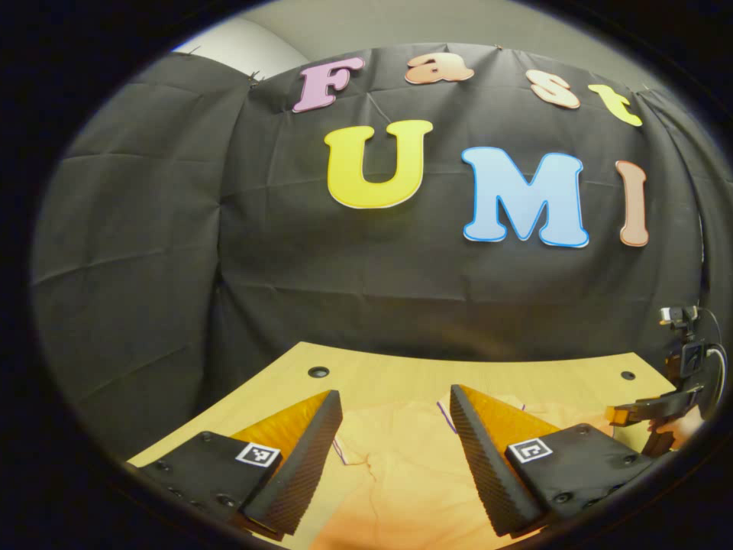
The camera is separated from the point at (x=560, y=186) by 52.0 cm.
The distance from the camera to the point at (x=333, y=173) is 77.6 cm.
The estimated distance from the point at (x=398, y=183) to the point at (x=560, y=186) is 52.0 cm.
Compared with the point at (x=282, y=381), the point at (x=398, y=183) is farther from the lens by 16.9 cm.
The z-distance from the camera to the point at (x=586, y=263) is 51.5 cm.
